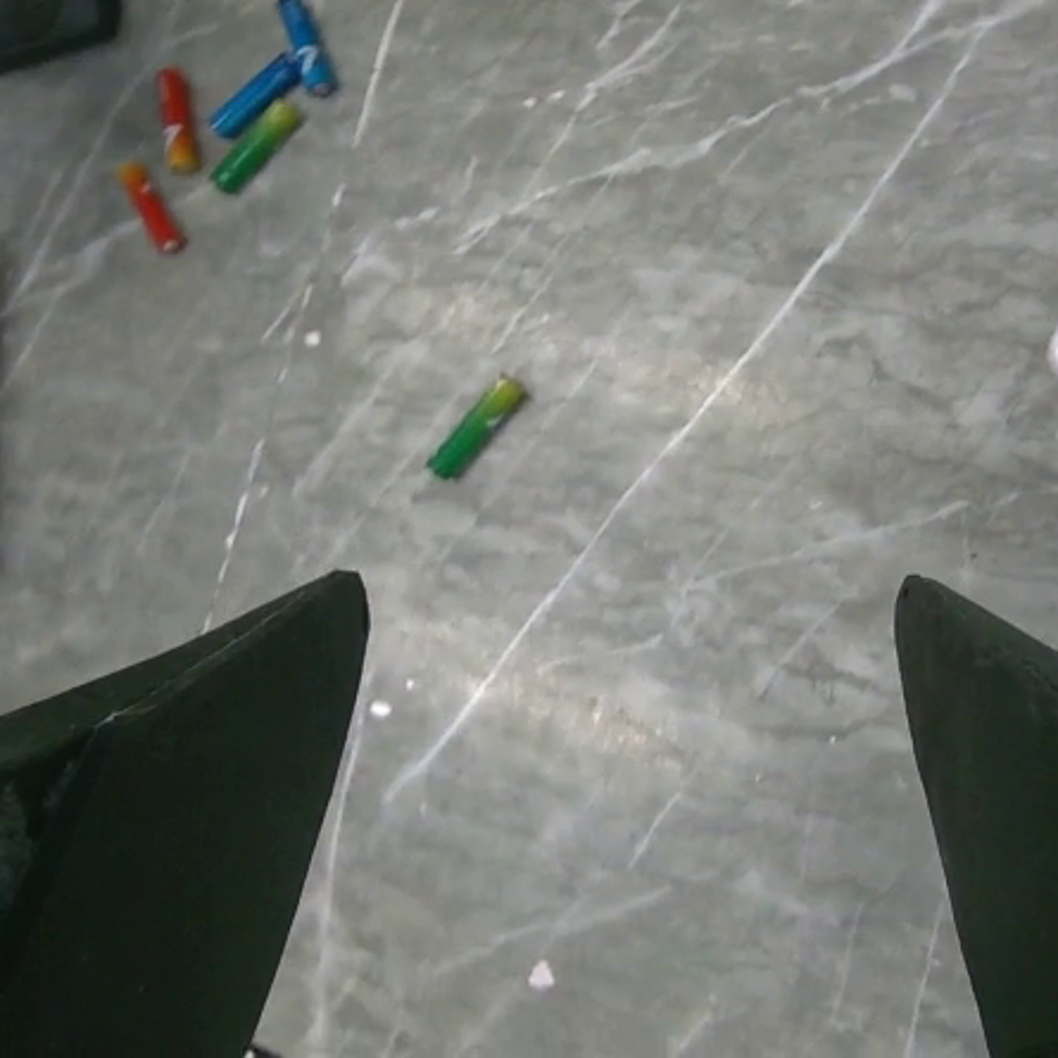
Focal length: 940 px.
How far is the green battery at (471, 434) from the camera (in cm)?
33.4
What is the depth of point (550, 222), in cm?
33.4
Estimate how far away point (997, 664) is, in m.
0.104
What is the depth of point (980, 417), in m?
0.286
